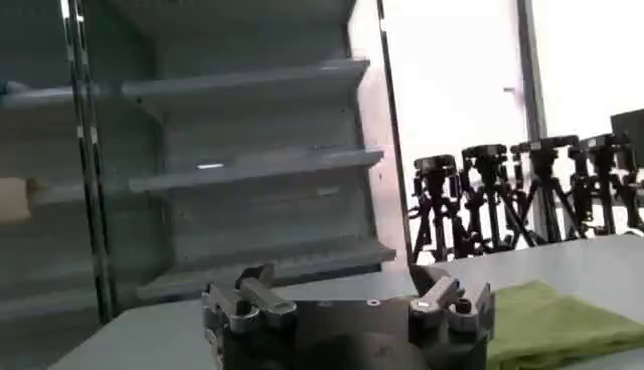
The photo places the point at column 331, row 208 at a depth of 5.0 feet.
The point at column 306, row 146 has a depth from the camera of 5.1 feet.
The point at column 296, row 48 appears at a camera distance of 5.2 feet.
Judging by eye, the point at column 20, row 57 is 3.9 feet from the camera.
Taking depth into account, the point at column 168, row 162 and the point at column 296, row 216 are 2.1 feet apart.
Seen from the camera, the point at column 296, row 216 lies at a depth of 5.0 feet.
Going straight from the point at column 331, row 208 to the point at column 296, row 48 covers 2.6 feet.
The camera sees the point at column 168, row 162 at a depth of 4.9 feet.
